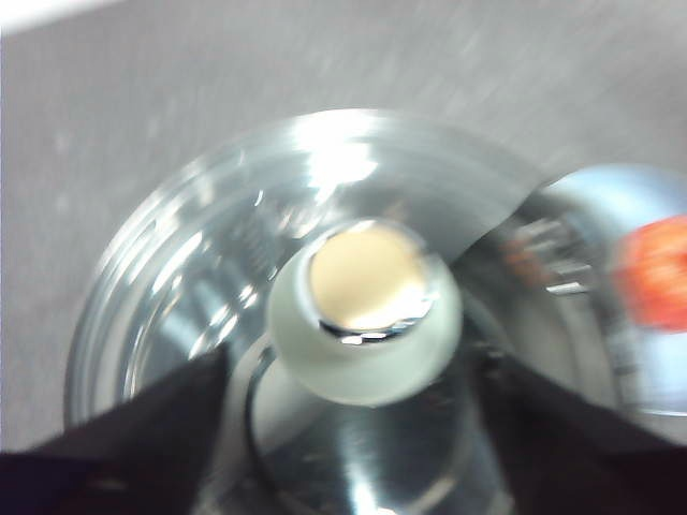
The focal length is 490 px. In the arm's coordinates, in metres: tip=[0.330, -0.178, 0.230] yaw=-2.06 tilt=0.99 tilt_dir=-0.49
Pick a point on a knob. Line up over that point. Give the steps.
Knob: pixel (365, 311)
Spot straight below the gripper: (353, 505)
Gap right in the image ≈ 0.005 m
Gap up in the image ≈ 0.027 m
Image right, in the arm's axes = (cos(yaw), sin(yaw)) = (cos(-2.06), sin(-2.06)) = (-0.470, -0.883)
Image up, in the arm's axes = (-sin(yaw), cos(yaw)) = (0.883, -0.470)
Move = gap right × image right + gap up × image up = 0.005 × (-0.470, -0.883) + 0.027 × (0.883, -0.470) = (0.021, -0.017) m
Target = tip + move = (0.330, -0.178) + (0.021, -0.017) = (0.351, -0.195) m
Length of the move = √(0.021² + (-0.017)²) = 0.027 m
Lined up already (within 0.02 m)? 0.027 ≥ 0.02, so no
